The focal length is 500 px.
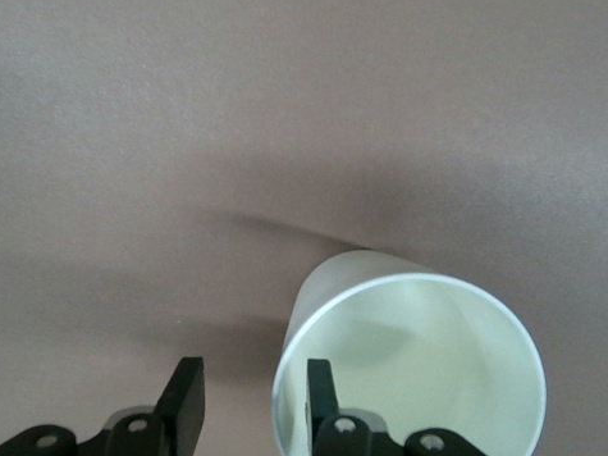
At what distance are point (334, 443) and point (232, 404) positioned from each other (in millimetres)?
122

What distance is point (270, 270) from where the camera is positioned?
0.708 feet

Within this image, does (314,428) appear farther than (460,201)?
No

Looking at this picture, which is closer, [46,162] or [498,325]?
[498,325]

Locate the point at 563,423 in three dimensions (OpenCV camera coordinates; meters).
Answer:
(0.123, 0.093, 0.241)

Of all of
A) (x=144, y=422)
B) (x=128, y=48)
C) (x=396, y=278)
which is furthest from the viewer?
(x=128, y=48)

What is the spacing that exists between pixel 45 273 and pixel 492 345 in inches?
7.02

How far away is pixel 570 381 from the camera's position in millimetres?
238

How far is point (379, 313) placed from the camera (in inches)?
8.73

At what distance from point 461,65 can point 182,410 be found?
17.1 cm

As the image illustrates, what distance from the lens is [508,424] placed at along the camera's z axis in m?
0.156

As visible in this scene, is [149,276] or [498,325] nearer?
[498,325]

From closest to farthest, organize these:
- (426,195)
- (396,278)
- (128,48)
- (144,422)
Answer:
(144,422)
(396,278)
(128,48)
(426,195)

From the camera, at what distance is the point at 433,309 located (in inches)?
8.45

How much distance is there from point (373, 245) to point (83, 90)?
0.449ft

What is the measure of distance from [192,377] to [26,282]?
0.344 ft

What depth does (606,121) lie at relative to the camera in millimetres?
218

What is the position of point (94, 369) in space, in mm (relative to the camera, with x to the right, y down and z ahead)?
(-93, 62, 216)

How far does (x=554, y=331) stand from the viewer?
23.3 centimetres

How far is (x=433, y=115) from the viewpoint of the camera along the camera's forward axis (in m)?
0.211

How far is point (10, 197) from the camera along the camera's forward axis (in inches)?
7.90

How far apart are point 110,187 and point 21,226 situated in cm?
4.1

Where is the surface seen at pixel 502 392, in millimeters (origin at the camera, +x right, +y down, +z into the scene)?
(63, 53, 161)
